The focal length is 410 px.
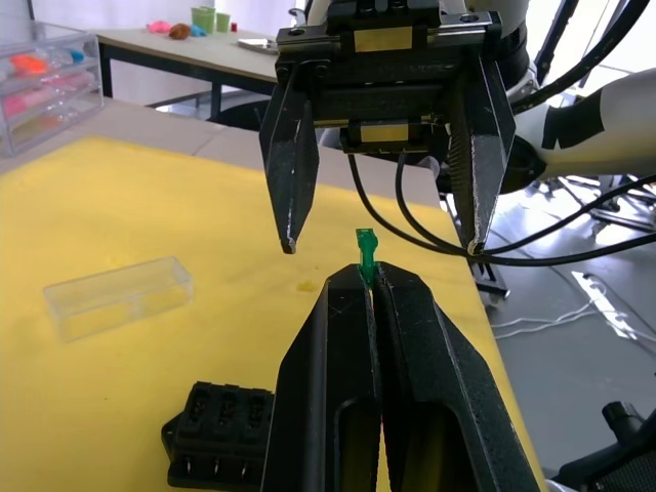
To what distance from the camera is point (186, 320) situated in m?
0.287

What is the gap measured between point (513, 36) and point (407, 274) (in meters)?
0.211

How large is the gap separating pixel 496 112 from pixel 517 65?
0.544 ft

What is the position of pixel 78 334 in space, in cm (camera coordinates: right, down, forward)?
(-16.3, 5.9, 26.1)

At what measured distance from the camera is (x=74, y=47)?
59.3cm

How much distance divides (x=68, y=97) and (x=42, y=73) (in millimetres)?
65

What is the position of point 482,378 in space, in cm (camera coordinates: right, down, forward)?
(2.5, 2.1, 6.3)

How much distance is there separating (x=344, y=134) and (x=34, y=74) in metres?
0.548

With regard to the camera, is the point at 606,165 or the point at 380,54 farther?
the point at 606,165

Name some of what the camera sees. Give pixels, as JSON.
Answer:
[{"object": "clear cover", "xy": [118, 298]}]

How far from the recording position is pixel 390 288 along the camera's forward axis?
80 millimetres

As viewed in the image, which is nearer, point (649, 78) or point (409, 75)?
point (409, 75)

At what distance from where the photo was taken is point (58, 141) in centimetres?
55.3

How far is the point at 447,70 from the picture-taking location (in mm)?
134

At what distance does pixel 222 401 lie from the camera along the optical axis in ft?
0.682

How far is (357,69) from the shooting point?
13.9 cm

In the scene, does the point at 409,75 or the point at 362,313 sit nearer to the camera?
the point at 362,313

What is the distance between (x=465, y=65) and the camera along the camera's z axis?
130 mm
